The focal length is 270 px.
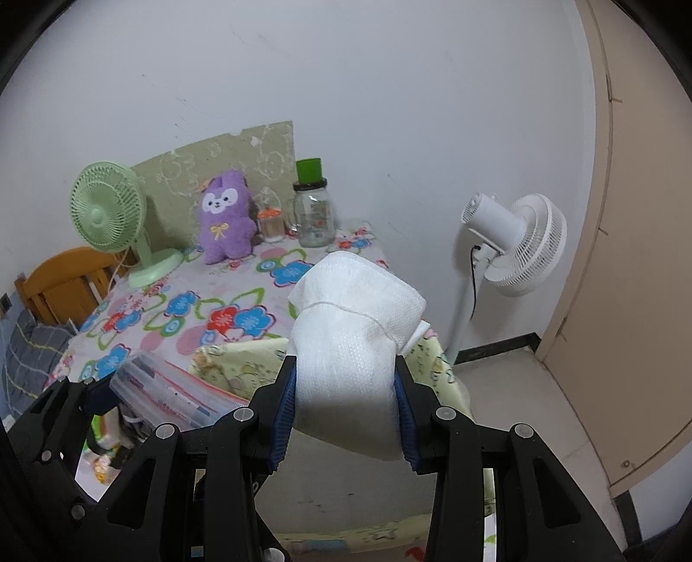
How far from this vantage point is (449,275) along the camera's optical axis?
2.695ft

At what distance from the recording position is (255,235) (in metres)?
0.599

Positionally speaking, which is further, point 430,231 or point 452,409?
point 430,231

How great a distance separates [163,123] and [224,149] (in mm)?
204

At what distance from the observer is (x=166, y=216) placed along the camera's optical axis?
605 millimetres

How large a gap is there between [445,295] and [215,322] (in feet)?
2.401

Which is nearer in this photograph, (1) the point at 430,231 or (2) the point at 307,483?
(2) the point at 307,483

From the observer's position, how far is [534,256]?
471 millimetres

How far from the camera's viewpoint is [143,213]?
1.416 ft

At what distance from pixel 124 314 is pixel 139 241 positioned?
7.83 inches

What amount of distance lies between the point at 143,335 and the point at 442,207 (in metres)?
0.774

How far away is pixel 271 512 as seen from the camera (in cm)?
15.3

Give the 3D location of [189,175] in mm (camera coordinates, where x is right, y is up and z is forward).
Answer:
(-402, 315, 557)

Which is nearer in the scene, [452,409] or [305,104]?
[452,409]

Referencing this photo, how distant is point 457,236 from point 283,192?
0.518m

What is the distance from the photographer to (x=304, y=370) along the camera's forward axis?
0.102 m

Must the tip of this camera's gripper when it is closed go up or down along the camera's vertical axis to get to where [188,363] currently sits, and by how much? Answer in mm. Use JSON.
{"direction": "down", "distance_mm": 55}

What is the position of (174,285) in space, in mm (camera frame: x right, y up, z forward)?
(-366, 24, 496)

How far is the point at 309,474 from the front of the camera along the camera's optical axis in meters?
0.187

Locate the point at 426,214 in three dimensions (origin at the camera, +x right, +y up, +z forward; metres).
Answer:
(0.232, 0.230, 0.696)

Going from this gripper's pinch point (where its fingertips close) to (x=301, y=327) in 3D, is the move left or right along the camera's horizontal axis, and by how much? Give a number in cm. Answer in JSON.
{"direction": "left", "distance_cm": 2.0}

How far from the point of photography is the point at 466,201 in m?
0.680

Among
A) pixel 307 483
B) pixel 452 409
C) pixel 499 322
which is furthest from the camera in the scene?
pixel 499 322

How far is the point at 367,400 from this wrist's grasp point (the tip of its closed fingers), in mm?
39

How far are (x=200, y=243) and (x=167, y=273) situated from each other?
119 millimetres

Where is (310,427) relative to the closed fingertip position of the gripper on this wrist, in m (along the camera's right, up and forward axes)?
(-0.015, -0.016, -0.031)

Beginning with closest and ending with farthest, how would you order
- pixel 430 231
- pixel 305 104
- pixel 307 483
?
pixel 307 483, pixel 305 104, pixel 430 231
